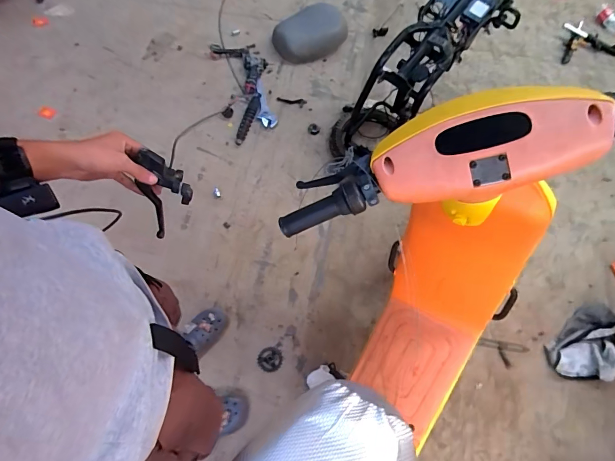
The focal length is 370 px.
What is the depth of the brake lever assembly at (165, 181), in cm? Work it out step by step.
Endpoints: (129, 150), (164, 237)
Physical size ≈ 15.7 cm
Size in the image = √((164 − 129)² + (237 − 150)²) = 94 px
Distance from the camera = focal length × physical size / size in the image = 370 × 15.7 / 94 = 61.8 cm
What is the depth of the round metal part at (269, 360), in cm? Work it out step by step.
Endpoints: (256, 359), (283, 359)
Physical size ≈ 9.6 cm
Size in the image = 283 − 256 = 27 px
Distance from the camera = focal length × physical size / size in the image = 370 × 9.6 / 27 = 131.6 cm
